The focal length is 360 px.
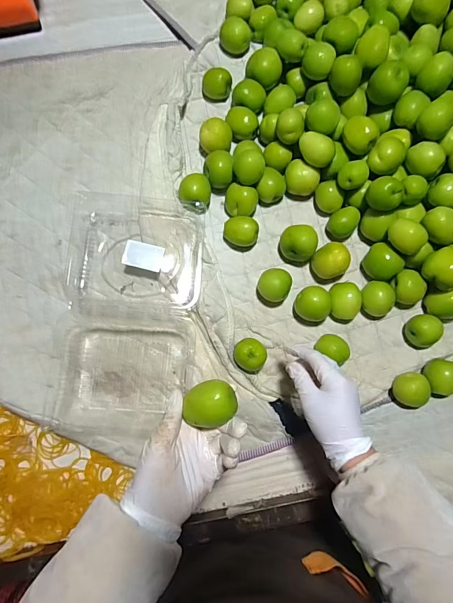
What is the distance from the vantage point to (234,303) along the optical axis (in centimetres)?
57.0

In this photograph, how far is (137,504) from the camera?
13.08 inches

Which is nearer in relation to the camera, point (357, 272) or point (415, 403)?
point (415, 403)

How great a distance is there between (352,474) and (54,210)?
58.1cm

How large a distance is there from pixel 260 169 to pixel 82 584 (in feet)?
1.730

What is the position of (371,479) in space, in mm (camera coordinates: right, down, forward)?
(145, 179, 357)

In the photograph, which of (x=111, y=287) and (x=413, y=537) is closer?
(x=413, y=537)

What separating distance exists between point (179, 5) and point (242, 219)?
0.457 meters

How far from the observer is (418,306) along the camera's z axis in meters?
0.573

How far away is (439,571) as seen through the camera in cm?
31.9

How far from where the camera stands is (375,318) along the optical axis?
1.865 feet

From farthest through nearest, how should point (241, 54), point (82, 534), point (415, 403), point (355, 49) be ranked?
point (241, 54) > point (355, 49) > point (415, 403) > point (82, 534)

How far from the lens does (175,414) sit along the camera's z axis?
0.364 metres

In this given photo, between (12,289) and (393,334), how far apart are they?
24.36 inches

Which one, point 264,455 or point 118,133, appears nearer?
point 264,455

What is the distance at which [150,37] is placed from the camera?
2.147 feet

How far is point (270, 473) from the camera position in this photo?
54.5 cm

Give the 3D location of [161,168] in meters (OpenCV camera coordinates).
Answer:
(-0.105, -0.216, 0.575)

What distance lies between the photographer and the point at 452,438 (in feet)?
1.712

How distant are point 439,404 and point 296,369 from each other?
10.16 inches

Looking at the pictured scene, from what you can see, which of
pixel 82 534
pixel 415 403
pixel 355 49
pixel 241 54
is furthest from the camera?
pixel 241 54

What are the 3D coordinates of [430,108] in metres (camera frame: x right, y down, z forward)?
(0.296, -0.281, 0.517)

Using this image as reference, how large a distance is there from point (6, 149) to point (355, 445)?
0.698 m
